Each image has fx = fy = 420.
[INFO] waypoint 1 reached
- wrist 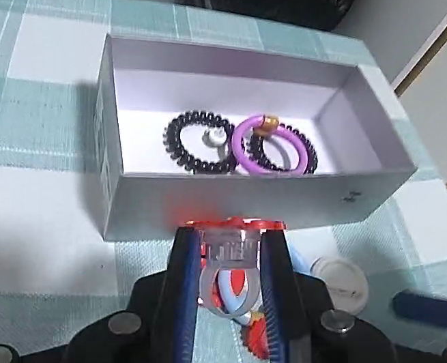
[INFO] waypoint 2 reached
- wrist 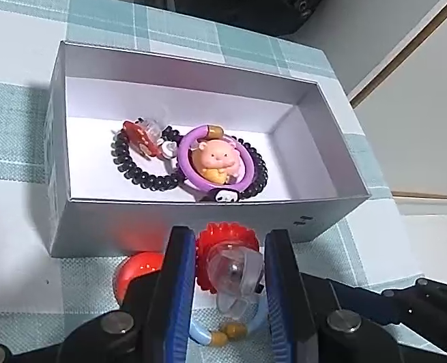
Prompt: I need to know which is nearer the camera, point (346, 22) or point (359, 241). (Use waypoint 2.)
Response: point (359, 241)

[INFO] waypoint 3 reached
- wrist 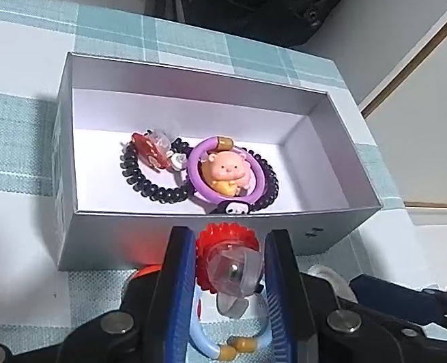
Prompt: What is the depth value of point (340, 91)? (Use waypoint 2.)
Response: around 423 mm

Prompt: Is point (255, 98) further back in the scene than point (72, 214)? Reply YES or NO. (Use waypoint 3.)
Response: YES

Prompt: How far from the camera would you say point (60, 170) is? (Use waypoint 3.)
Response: around 198 mm

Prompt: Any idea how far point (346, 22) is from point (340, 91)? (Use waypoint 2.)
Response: around 173 mm

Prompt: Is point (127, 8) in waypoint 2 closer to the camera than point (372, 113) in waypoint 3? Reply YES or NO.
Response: YES

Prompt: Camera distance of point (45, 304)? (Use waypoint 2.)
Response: around 190 mm

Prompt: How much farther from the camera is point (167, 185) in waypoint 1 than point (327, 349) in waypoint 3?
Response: 108 mm

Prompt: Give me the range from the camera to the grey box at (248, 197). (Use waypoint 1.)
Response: around 210 mm

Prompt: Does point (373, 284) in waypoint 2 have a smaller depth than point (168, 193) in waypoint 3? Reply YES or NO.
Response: NO

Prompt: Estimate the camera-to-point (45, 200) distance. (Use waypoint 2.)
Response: around 219 mm

